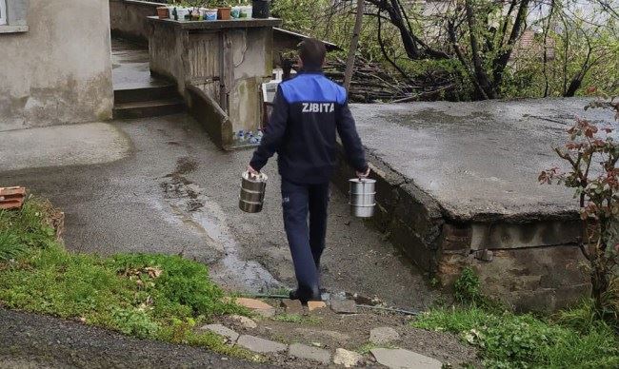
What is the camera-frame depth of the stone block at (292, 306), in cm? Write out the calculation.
Edges: (281, 305), (303, 306)
Physical span across the view ~ 16.1 cm
Span in the image = sqrt((303 - 281)**2 + (306 - 305)**2) = 22 px
Focal length ~ 680 px
Depth = focal length * physical span / span in the image = 680 * 16.1 / 22 = 497.6 cm
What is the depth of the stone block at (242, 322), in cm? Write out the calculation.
Edges: (231, 315), (255, 327)
Physical span across the view ~ 18.1 cm
Span in the image = sqrt((255 - 231)**2 + (327 - 315)**2) = 27 px
Depth = focal length * physical span / span in the image = 680 * 18.1 / 27 = 455.9 cm
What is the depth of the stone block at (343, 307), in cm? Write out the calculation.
Edges: (330, 307), (357, 307)
Physical span across the view ~ 20.2 cm
Span in the image = 357 - 330 = 27 px
Depth = focal length * physical span / span in the image = 680 * 20.2 / 27 = 508.7 cm
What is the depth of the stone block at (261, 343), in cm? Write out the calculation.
Edges: (237, 339), (283, 351)
Physical span across the view ~ 28.7 cm
Span in the image = sqrt((283 - 237)**2 + (351 - 339)**2) = 48 px
Depth = focal length * physical span / span in the image = 680 * 28.7 / 48 = 406.6 cm
